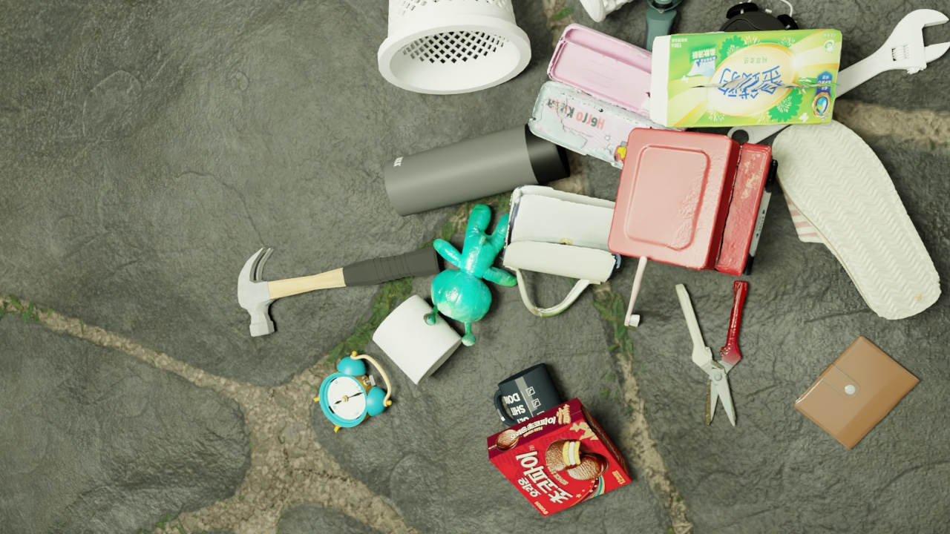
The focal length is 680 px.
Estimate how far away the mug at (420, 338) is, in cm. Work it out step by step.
Edge pixels: (391, 312), (442, 364)
True span ≈ 10.4 cm
Span in pixels = √((442 - 391)² + (364 - 312)²) = 73 px
Distance = focal length × true span / span in pixels = 680 × 10.4 / 73 = 96.9 cm
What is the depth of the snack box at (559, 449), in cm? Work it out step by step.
Edge pixels: (509, 481), (607, 436)
True span ≈ 14.3 cm
Span in pixels = √((607 - 509)² + (481 - 436)²) = 108 px
Distance = focal length × true span / span in pixels = 680 × 14.3 / 108 = 90.0 cm
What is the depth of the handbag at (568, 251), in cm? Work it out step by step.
Edge pixels: (544, 186), (544, 317)
True span ≈ 17.3 cm
Span in pixels = 317 - 186 = 131 px
Distance = focal length × true span / span in pixels = 680 × 17.3 / 131 = 89.8 cm
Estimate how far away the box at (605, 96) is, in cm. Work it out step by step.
Edge pixels: (547, 81), (665, 127)
True span ≈ 16.0 cm
Span in pixels = √((665 - 547)² + (127 - 81)²) = 127 px
Distance = focal length × true span / span in pixels = 680 × 16.0 / 127 = 85.7 cm
